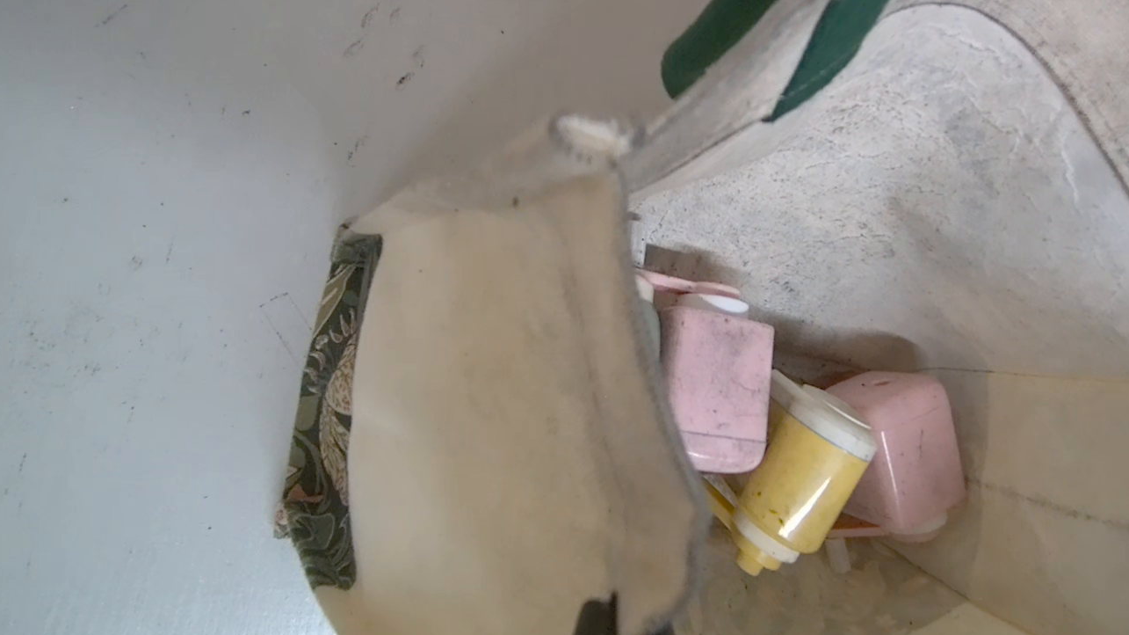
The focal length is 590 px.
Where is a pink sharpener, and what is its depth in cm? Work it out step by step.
Position in the image: (716, 395)
Opposite edges: (708, 473), (718, 311)
Apparent size = sqrt((718 - 708)^2 + (473 - 311)^2) = 162 px
True size ≈ 6.4 cm
Depth = focal length * true size / apparent size = 590 * 6.4 / 162 = 23.3 cm
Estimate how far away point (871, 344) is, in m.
0.341
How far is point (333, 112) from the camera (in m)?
0.269
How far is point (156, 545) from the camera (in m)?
0.236
